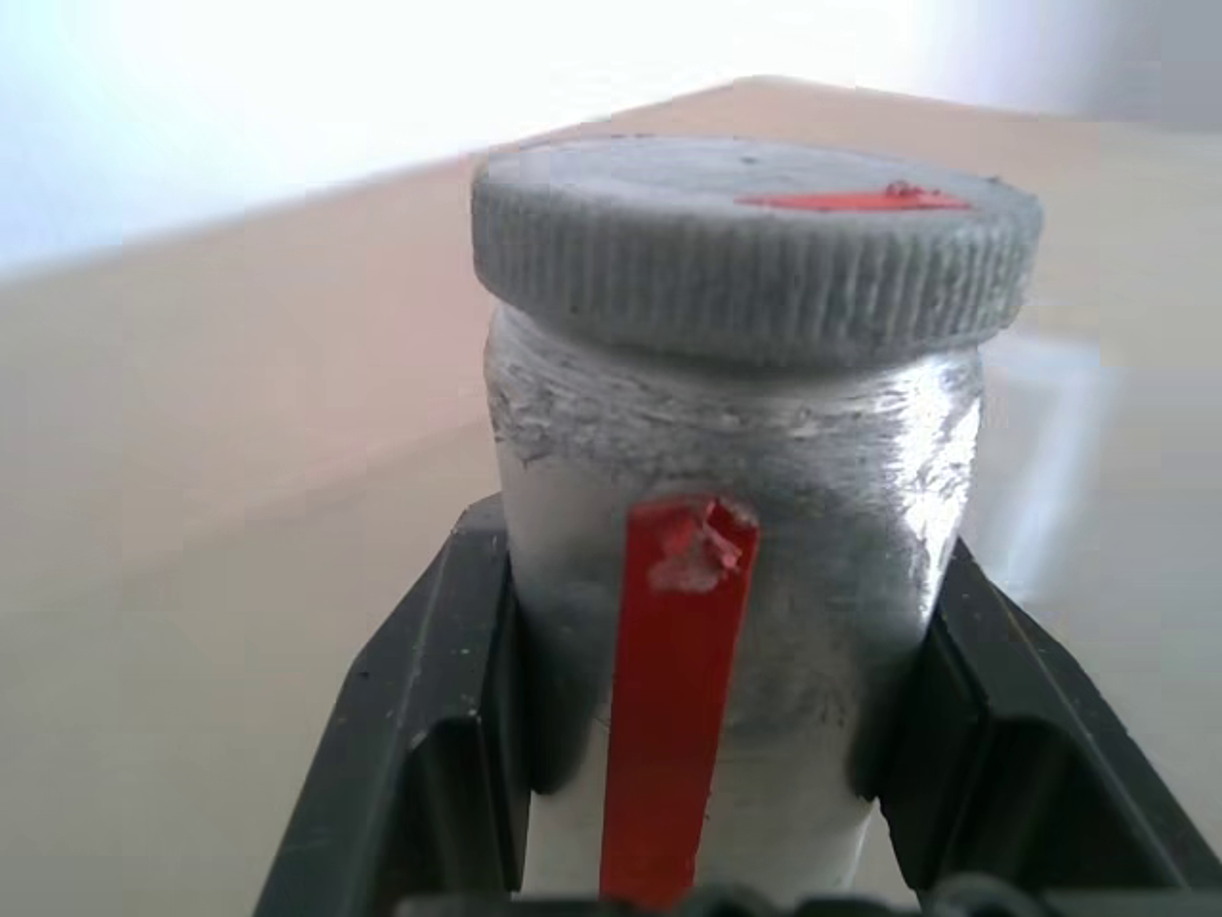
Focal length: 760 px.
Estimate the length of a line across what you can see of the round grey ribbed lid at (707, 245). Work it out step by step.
True span ≈ 4.4 cm
Edges: (473, 218), (1023, 283)
Apparent span = √((1023 − 473)² + (283 − 218)²) = 554 px
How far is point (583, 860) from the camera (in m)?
0.08
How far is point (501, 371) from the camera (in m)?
0.06
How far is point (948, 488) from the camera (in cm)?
6.2
